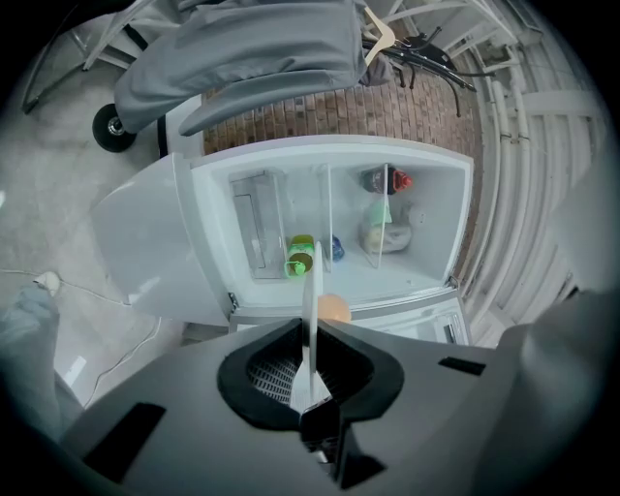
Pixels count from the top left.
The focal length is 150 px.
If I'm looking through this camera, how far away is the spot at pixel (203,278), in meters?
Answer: 0.336 meters
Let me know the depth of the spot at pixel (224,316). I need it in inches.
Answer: 15.6 inches
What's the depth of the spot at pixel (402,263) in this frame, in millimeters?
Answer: 577 millimeters
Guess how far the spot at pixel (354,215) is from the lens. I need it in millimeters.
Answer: 762 millimeters
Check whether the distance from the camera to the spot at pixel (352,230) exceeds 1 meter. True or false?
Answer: false
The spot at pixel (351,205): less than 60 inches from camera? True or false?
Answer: true
